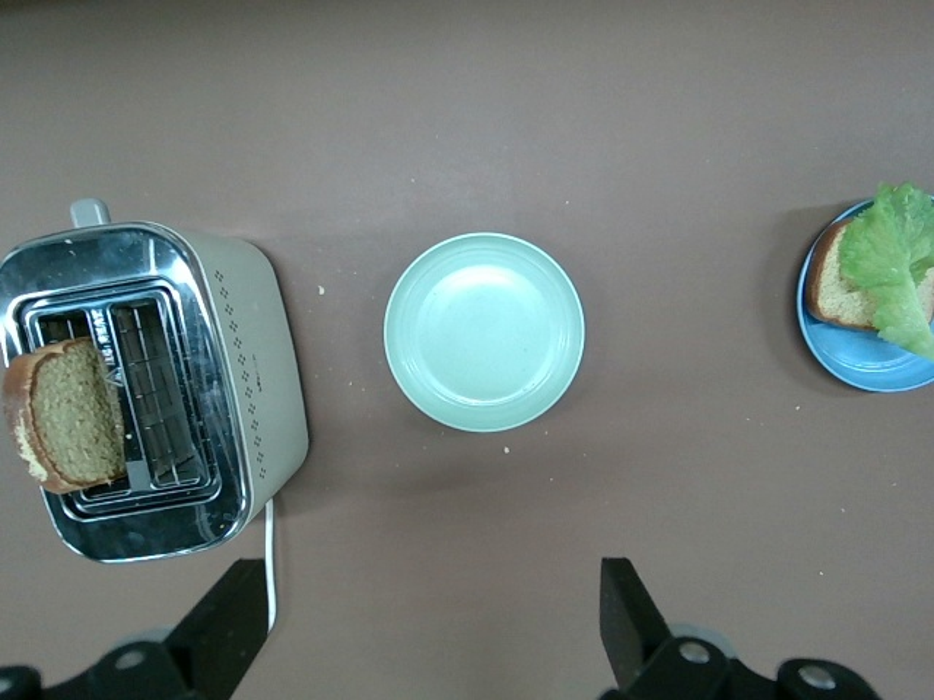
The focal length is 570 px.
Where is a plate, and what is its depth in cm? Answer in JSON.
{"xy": [485, 314], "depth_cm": 57.7}
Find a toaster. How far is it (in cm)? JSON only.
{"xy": [180, 309], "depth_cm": 39.8}
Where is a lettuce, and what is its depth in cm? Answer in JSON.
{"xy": [886, 247], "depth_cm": 52.2}
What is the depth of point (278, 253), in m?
0.575
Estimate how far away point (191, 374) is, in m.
0.406
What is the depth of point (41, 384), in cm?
37.3
